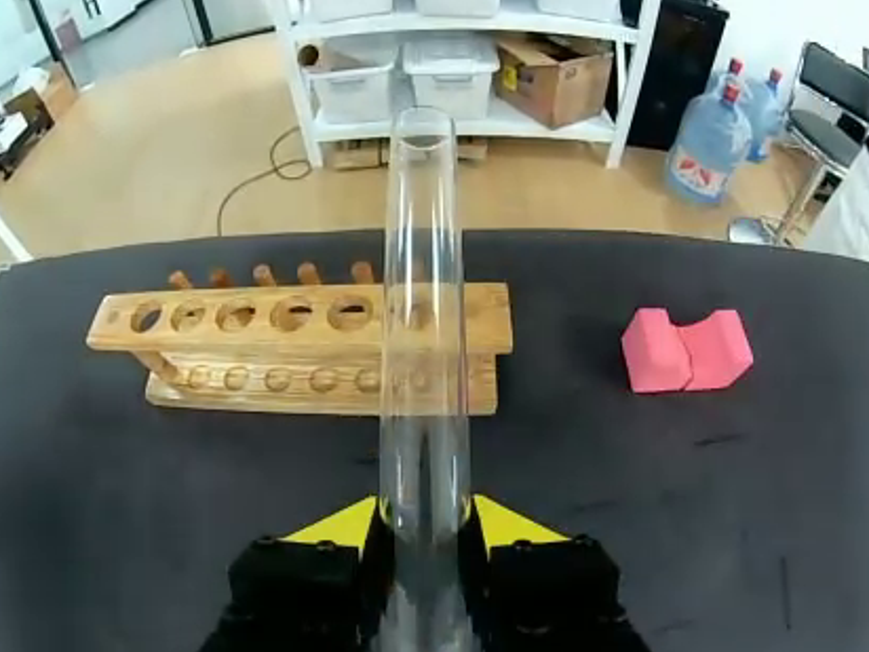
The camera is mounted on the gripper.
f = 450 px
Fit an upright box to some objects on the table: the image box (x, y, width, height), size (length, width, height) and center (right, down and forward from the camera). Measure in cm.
1. pink foam block: [622, 308, 70, 84]; [4.6, 3.4, 4.0]; [14.2, 1.9, 26.4] cm

